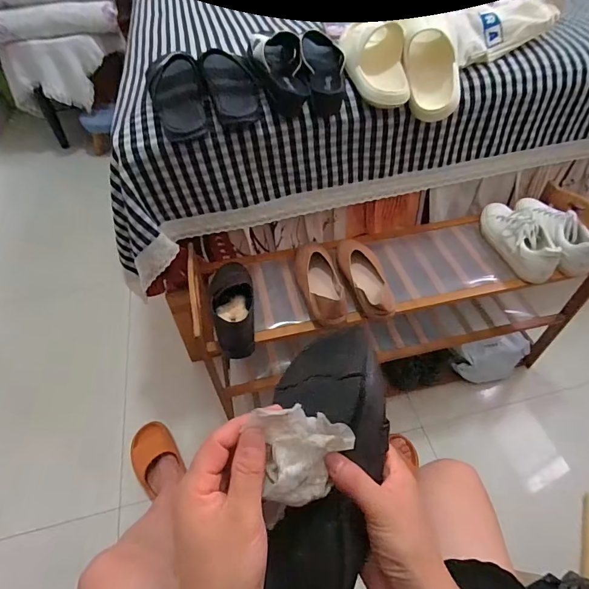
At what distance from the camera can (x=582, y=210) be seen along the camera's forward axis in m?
0.89

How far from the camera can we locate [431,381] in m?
1.07

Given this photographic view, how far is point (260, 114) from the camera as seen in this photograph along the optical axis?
0.71 metres

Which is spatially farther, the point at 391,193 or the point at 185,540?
the point at 391,193

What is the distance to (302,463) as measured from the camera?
268 millimetres

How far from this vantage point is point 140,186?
28.99 inches

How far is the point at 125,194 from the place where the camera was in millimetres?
723

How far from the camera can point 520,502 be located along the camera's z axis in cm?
94.8

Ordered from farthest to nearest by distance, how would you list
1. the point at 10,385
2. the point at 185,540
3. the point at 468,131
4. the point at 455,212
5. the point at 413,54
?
the point at 10,385 > the point at 455,212 > the point at 468,131 > the point at 413,54 > the point at 185,540

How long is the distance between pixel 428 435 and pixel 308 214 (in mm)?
660

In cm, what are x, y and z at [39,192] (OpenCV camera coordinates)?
(-125.8, -50.3, 188.9)

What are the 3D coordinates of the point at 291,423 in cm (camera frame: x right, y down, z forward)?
(-0.2, 9.6, 28.4)

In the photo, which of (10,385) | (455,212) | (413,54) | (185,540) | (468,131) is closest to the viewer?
(185,540)

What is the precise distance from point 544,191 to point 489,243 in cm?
25.0

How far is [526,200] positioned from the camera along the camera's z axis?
3.113 ft

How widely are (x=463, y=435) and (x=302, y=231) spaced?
69.8 centimetres

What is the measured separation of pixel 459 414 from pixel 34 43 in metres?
2.19

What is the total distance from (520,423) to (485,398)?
0.350 feet

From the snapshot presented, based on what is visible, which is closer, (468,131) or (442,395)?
(468,131)

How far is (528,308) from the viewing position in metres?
1.01

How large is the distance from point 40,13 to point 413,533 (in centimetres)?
229.1

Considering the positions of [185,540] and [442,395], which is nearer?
[185,540]

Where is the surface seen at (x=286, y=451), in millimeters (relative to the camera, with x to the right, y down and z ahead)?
(-5, 107, 261)
